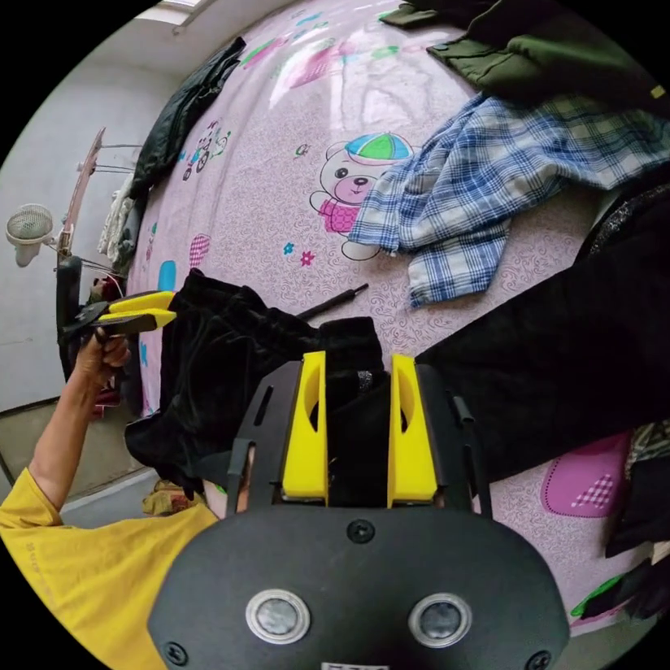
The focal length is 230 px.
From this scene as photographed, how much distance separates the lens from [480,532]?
3.4cm

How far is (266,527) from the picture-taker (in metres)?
0.041

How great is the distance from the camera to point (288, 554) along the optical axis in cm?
3.5

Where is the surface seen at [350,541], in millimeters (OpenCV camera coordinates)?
(3, 46, 38)

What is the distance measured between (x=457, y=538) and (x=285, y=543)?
40 mm

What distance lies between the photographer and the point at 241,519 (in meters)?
0.042

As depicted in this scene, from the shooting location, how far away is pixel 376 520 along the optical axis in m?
0.042

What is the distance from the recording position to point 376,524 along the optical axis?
0.041m

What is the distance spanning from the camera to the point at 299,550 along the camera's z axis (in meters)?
0.036

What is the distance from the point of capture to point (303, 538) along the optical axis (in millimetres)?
39

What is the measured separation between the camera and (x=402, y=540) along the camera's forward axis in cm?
3.7

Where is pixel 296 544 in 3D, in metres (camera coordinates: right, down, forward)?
(-0.010, 0.047, 0.038)

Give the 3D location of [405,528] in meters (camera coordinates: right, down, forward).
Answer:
(0.016, 0.045, 0.039)
